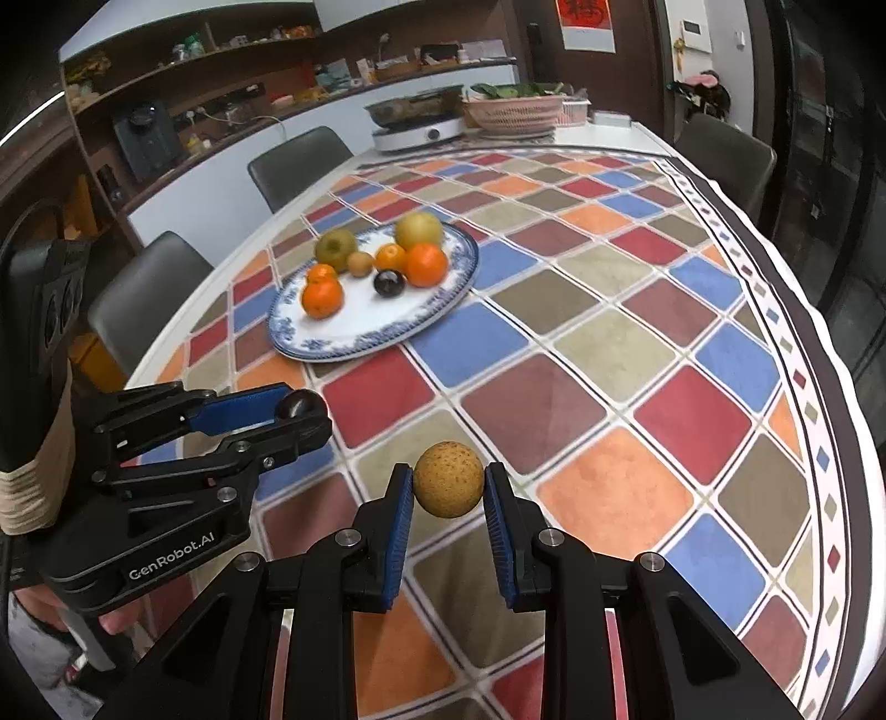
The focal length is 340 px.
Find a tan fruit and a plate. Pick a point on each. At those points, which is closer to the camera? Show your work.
Tan fruit: pixel (447, 476), depth: about 10.9 cm
Plate: pixel (370, 323), depth: about 27.9 cm
Compare the depths: 10.9 < 27.9
Closer: tan fruit
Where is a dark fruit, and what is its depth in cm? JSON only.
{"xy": [389, 283], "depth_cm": 28.6}
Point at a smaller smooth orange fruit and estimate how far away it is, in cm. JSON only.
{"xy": [321, 298], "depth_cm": 28.3}
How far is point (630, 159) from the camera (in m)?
0.48
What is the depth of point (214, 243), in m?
0.91
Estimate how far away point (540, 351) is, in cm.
23.0
